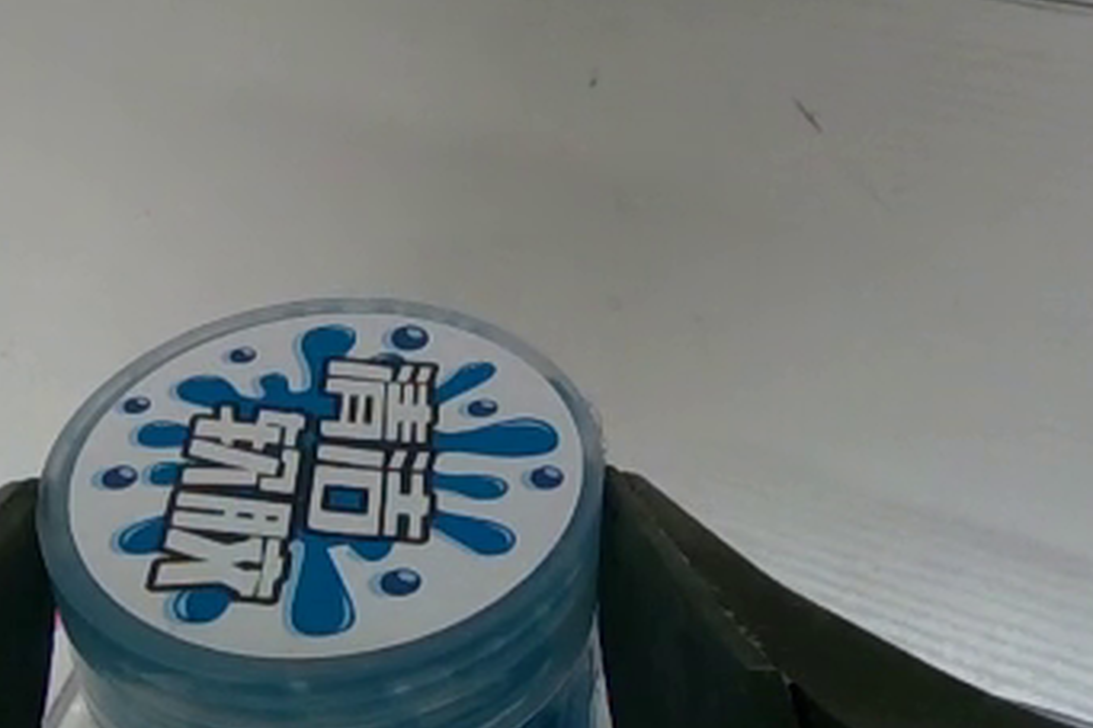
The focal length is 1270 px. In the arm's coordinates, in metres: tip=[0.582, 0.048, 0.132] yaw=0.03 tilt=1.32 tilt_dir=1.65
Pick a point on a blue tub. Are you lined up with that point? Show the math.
Blue tub: pixel (315, 466)
Spot straight below the gripper: (330, 509)
Gap right in the picture ≈ 0.004 m
Gap up in the picture ≈ -0.003 m
Picture right, in the arm's axes = (cos(yaw), sin(yaw)) = (cos(0.03), sin(0.03)) = (1.000, 0.030)
Picture up, in the arm's axes = (-sin(yaw), cos(yaw)) = (-0.030, 1.000)
Move = gap right × picture right + gap up × picture up = 0.004 × (1.000, 0.030) + (-0.003) × (-0.030, 1.000) = (0.004, -0.003) m
Target = tip + move = (0.582, 0.048) + (0.004, -0.003) = (0.586, 0.045) m
Distance to move = √(0.004² + (-0.003)²) = 0.005 m
Lined up (within 0.02 m)? 0.005 < 0.02, so yes
